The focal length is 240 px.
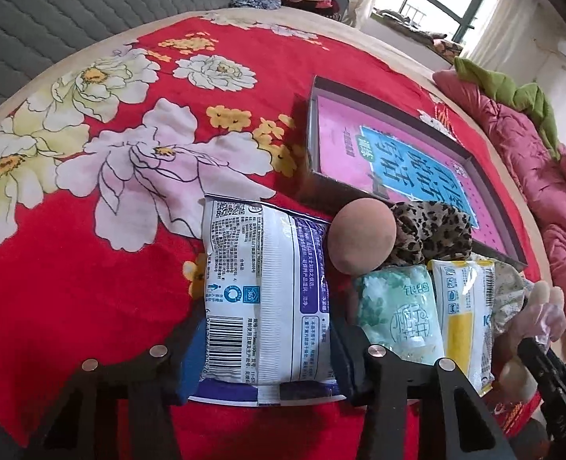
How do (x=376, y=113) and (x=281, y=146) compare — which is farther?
(x=376, y=113)

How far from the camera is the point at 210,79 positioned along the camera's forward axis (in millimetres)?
233

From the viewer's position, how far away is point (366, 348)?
0.075m

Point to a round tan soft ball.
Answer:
(362, 238)

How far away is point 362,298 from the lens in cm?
12.2

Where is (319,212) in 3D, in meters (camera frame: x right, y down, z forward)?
(0.024, -0.012, 0.161)

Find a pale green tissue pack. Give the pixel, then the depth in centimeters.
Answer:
(398, 310), 11.4 centimeters

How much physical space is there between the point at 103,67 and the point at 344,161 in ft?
1.007

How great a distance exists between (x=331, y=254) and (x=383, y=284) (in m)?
0.034

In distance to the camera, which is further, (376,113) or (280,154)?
(376,113)

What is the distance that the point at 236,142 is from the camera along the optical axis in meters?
0.191

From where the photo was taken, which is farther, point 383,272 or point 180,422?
point 383,272

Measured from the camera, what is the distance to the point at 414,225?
14.0 cm

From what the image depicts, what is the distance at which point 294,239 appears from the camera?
0.116 metres

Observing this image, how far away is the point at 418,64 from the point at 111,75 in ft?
5.381

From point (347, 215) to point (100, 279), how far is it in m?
0.137

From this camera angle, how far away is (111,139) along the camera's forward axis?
158mm

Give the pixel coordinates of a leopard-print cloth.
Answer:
[429,226]

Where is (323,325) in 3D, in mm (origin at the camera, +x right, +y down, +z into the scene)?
(18, 42, 101)

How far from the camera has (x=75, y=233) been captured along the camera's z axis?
0.103m
